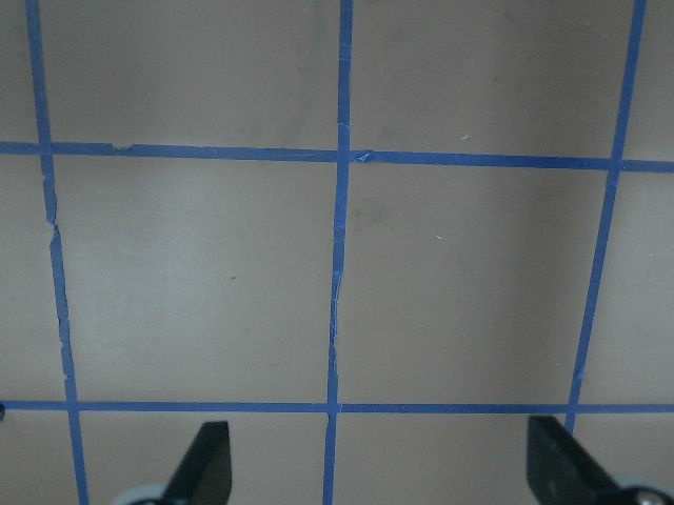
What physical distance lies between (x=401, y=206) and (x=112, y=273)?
25.7 cm

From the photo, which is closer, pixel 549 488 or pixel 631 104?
pixel 549 488

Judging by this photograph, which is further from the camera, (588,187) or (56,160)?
(588,187)

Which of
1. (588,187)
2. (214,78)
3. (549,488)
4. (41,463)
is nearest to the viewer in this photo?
(549,488)

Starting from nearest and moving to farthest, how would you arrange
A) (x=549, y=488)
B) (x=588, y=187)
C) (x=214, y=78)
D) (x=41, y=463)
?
(x=549, y=488), (x=214, y=78), (x=588, y=187), (x=41, y=463)

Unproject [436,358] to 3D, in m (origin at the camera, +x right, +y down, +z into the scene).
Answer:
(0.092, 0.098, 0.459)

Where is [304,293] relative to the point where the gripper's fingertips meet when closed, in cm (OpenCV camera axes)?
(-4.2, -2.3, 27.6)

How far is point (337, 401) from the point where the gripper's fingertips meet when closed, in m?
0.316

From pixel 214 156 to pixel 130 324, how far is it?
169 millimetres

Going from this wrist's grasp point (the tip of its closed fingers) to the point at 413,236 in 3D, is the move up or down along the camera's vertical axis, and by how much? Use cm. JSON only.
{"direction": "up", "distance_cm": 7.4}

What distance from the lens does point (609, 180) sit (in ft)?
1.392

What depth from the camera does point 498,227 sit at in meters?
0.430

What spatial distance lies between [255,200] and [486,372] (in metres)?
0.268

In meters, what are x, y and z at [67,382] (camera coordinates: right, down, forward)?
(-0.248, 0.118, 0.448)

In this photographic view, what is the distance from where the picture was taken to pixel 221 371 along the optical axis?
0.452 metres

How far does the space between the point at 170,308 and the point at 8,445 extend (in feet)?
0.696

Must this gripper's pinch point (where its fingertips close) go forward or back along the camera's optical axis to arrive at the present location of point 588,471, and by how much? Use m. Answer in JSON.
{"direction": "back", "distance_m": 0.047}

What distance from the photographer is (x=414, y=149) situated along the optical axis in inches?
16.13

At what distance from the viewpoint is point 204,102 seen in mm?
393

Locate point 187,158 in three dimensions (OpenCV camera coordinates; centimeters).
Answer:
(-12.4, -7.9, 40.3)

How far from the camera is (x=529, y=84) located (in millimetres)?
401

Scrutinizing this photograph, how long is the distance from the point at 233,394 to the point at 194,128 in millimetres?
241

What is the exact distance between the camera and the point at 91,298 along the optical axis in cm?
42.8

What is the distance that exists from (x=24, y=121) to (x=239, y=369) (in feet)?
0.898

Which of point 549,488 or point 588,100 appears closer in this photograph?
point 549,488

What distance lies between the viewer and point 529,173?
1.376ft

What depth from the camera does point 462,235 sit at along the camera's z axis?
16.94 inches
